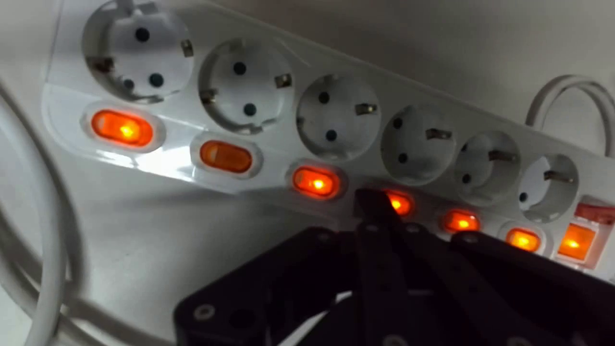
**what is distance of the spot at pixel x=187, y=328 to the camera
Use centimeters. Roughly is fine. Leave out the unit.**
8

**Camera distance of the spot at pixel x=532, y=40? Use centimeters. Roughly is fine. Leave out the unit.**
25

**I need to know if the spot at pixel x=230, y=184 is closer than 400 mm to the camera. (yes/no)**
Yes.

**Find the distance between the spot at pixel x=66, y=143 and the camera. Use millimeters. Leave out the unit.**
142

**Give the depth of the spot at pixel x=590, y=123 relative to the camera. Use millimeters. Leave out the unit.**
268

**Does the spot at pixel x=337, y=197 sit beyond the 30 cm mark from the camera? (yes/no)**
No.

